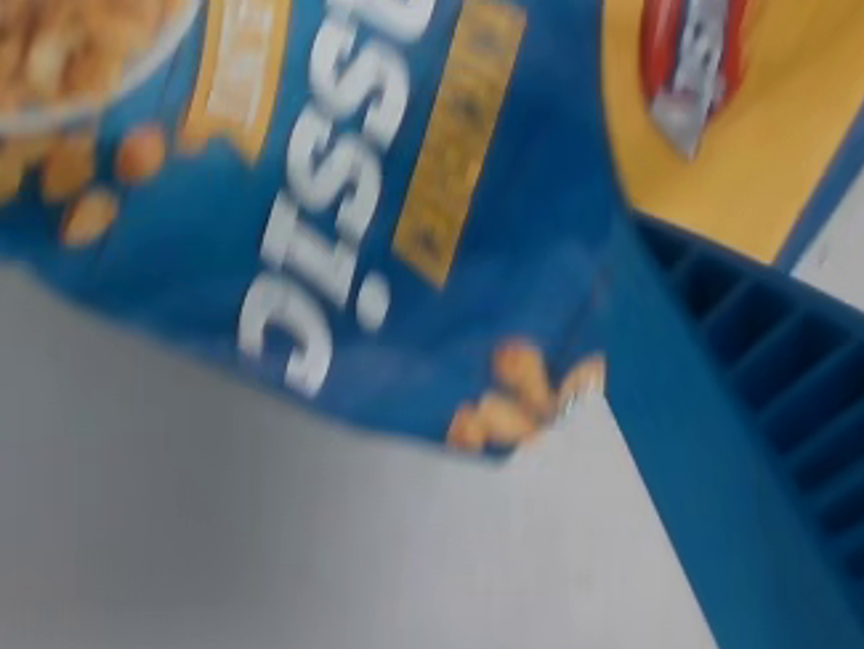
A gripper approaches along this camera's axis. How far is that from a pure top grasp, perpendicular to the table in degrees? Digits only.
27

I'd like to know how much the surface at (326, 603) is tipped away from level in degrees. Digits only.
0

